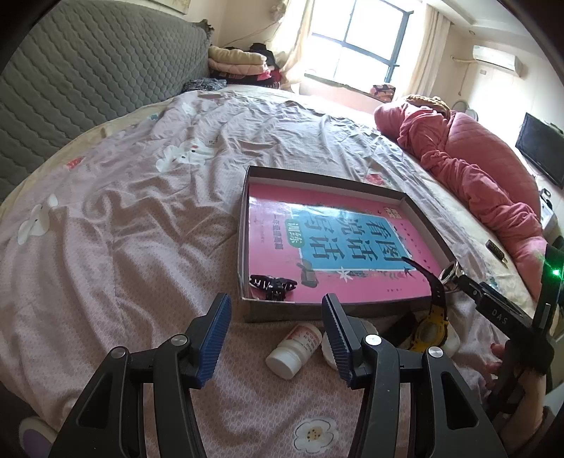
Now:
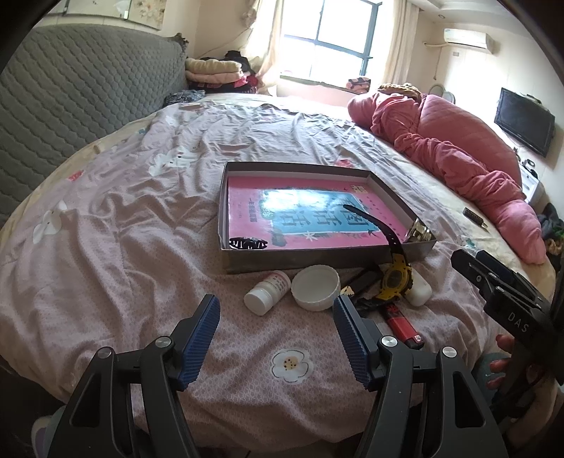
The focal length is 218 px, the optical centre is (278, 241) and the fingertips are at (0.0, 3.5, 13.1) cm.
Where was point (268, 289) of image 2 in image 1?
[296, 350]
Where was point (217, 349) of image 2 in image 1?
[232, 421]
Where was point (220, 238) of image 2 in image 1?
[239, 273]
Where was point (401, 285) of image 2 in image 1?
[435, 341]
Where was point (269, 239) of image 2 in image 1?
[298, 276]
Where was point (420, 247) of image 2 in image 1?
[454, 293]
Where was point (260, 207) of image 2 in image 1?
[286, 229]
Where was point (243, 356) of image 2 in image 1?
[263, 433]
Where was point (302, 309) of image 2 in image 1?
[332, 370]
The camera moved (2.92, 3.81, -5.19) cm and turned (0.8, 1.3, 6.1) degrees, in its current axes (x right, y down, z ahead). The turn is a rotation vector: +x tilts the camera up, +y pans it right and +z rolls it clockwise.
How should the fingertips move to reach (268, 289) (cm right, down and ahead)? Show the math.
Same point in image 1: (296, 350)
Lens distortion: too large to triangulate
Estimated depth ≈ 20.0 cm
Right of the camera = (x - centre x) * depth / focal length = (268 - 278) * 20.0 / 218 = -0.9 cm
Down from the camera = (y - centre y) * depth / focal length = (289 - 241) * 20.0 / 218 = 4.4 cm
Offset = (right, down, depth) - fingertips = (-0.9, 4.4, 20.0) - (0.0, 3.5, 13.1) = (-0.9, 0.9, 6.9) cm
Would the fingertips close on that exact spot? no
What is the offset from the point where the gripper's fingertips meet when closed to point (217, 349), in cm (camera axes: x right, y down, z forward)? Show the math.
Same point in image 1: (232, 421)
Lens distortion: too large to triangulate
Estimated depth ≈ 15.9 cm
Right of the camera ≈ -5.0 cm
Down from the camera ≈ 8.9 cm
Offset = (right, down, depth) - fingertips = (-5.0, 8.9, 15.9) - (0.0, 3.5, 13.1) = (-5.0, 5.4, 2.8) cm
Would the fingertips close on that exact spot? no
